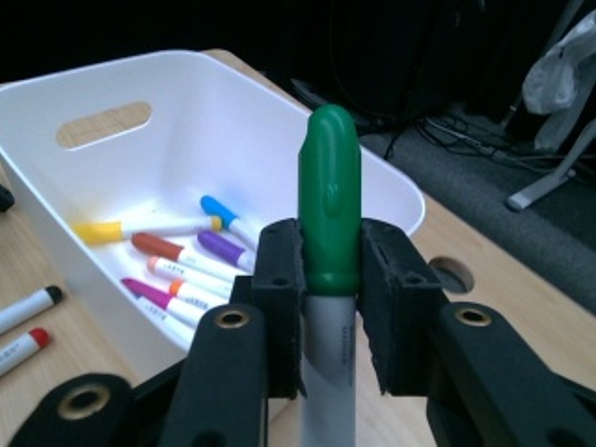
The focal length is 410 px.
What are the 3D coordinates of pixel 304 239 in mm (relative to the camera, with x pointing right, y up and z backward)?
(2, -4, -100)

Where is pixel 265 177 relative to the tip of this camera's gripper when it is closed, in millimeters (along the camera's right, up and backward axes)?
(-38, 48, -254)

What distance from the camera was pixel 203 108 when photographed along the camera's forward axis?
373 millimetres

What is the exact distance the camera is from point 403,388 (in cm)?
7.7

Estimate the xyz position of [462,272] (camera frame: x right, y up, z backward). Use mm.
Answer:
(172, -51, -422)

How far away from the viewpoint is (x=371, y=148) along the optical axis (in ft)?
5.94

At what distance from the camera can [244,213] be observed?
40.1 cm

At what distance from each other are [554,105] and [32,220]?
5.002 ft

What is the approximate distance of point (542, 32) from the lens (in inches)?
72.44

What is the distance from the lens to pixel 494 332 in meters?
0.06

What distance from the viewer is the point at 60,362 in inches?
11.44

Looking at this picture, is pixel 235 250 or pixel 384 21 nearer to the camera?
pixel 235 250

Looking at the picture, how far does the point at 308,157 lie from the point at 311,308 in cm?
3.7

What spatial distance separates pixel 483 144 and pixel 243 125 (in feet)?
6.14

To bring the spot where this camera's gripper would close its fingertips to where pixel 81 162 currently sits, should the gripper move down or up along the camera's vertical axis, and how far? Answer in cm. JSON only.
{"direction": "up", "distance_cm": 5.7}

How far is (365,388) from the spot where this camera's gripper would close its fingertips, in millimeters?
241

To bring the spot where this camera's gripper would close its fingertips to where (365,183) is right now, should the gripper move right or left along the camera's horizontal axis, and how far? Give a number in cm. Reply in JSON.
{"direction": "right", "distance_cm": 4.0}

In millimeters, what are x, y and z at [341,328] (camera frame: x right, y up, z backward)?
(10, -25, -95)

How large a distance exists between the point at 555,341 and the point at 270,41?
1.57 m

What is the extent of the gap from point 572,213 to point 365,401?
1766 millimetres

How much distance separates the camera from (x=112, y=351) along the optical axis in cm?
30.3

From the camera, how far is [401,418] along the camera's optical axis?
303 mm

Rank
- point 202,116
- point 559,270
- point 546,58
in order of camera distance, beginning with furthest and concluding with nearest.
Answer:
point 559,270 → point 546,58 → point 202,116

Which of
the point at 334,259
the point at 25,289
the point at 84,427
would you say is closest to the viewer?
the point at 84,427

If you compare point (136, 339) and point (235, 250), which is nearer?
point (136, 339)

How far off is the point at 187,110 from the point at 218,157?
52mm

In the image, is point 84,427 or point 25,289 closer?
point 84,427
